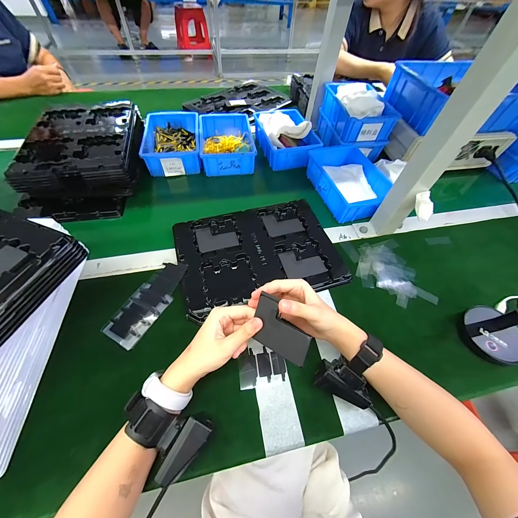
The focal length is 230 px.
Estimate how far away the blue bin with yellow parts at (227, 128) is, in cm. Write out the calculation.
Edge pixels: (227, 113), (227, 175)
Physical span ≈ 16.9 cm
Span in pixels = 175 - 113 = 62 px
Distance = focal length × physical span / span in pixels = 230 × 16.9 / 62 = 62.7 cm
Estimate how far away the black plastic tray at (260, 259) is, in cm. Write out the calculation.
Edge pixels: (182, 287), (335, 247)
Physical span ≈ 30.9 cm
Span in pixels = √((335 - 182)² + (287 - 247)²) = 158 px
Distance = focal length × physical span / span in pixels = 230 × 30.9 / 158 = 45.0 cm
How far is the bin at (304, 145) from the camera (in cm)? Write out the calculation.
Edge pixels: (256, 139), (321, 140)
Physical span ≈ 17.9 cm
Span in pixels = √((321 - 256)² + (140 - 139)²) = 65 px
Distance = focal length × physical span / span in pixels = 230 × 17.9 / 65 = 63.3 cm
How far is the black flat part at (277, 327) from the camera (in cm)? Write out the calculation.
Edge pixels: (255, 310), (310, 344)
Physical span ≈ 7.6 cm
Span in pixels = √((310 - 255)² + (344 - 310)²) = 65 px
Distance = focal length × physical span / span in pixels = 230 × 7.6 / 65 = 26.9 cm
